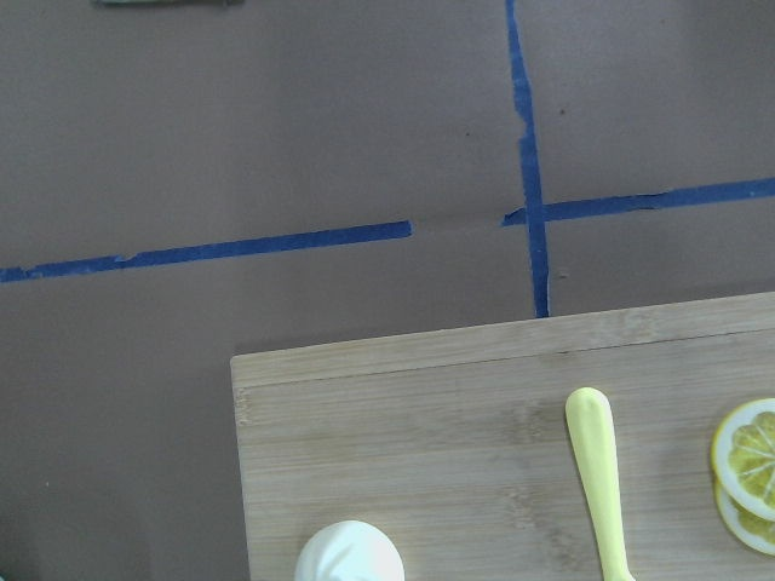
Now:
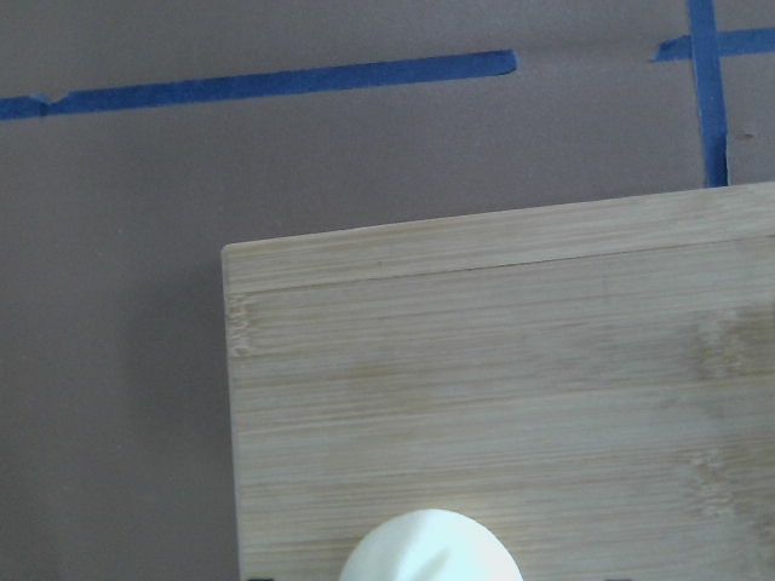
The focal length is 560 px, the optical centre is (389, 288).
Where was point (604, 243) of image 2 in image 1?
[457, 357]
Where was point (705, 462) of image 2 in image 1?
[517, 495]
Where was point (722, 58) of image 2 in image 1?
[546, 223]
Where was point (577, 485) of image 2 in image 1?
[440, 507]
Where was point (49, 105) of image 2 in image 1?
[125, 262]
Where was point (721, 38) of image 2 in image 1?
[545, 209]
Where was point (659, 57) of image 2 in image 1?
[504, 223]
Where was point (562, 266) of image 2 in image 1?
[431, 372]
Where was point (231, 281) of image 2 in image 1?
[236, 380]
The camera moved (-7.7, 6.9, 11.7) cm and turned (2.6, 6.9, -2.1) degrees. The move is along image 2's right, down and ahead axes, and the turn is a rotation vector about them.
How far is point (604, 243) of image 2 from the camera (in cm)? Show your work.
Match in image 1: (457, 357)
Lens distortion: small
Without the rotation = (457, 357) rotated by (-2.6, -6.9, 2.1) degrees = (386, 384)
Parallax in x = 386 - 604 = -218 px
Pixels from centre = 386 - 389 = -3 px
Depth = (focal length · move right - pixels from centre · move ahead) / parallax = (560 · (-7.7) - (-3) · 11.7) / (-218) = (-4312 - (-35.1)) / (-218) = -4276.9 / (-218) = 19.6 cm
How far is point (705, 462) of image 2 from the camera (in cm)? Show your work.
Match in image 1: (517, 495)
Lens distortion: small
Without the rotation = (517, 495) rotated by (-2.6, -6.9, 2.1) degrees = (441, 523)
Parallax in x = 441 - 705 = -264 px
Pixels from centre = 441 - 389 = 52 px
Depth = (focal length · move right - pixels from centre · move ahead) / parallax = (560 · (-7.7) - 52 · 11.7) / (-264) = (-4312 - 608.4) / (-264) = -4920.4 / (-264) = 18.6 cm
